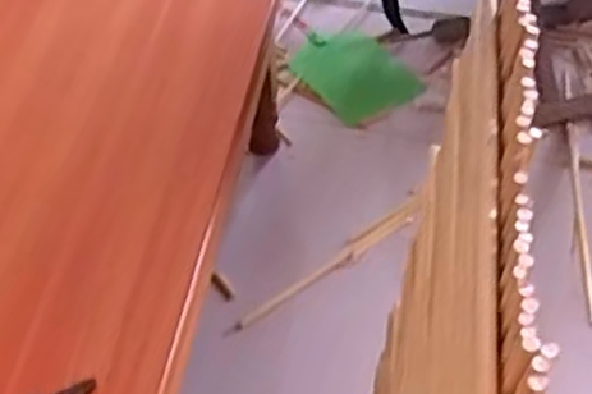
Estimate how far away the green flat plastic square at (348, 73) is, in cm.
132.3
